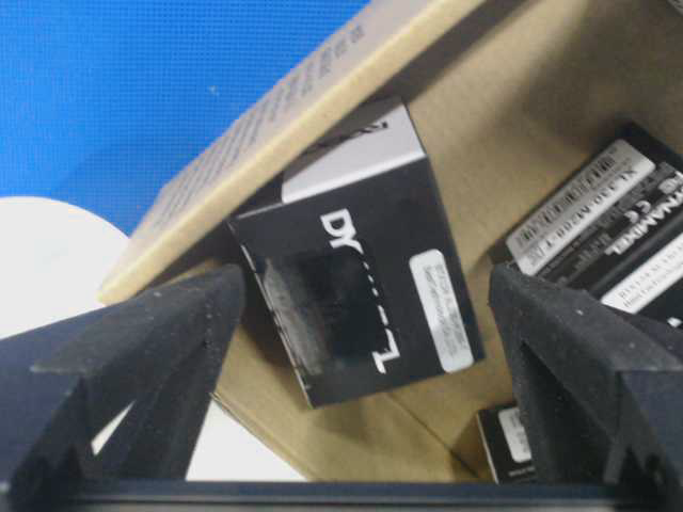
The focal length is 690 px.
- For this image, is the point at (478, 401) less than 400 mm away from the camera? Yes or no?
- Yes.
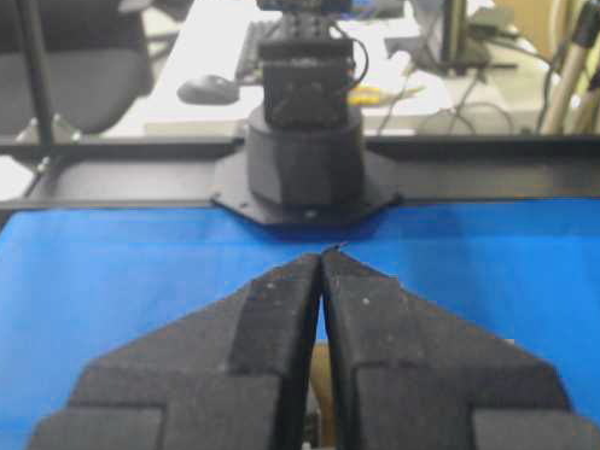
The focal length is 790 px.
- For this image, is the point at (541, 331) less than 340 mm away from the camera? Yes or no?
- No.
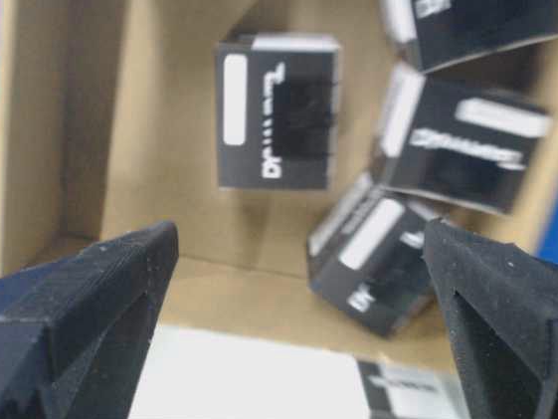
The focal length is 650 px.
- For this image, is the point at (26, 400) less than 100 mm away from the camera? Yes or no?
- Yes.
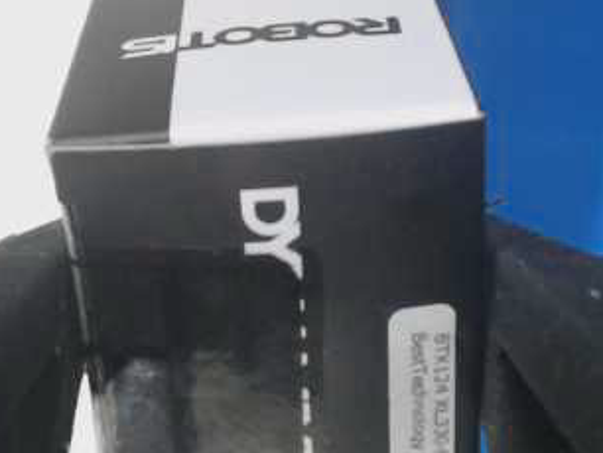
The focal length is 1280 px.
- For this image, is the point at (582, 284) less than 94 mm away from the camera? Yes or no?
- No.
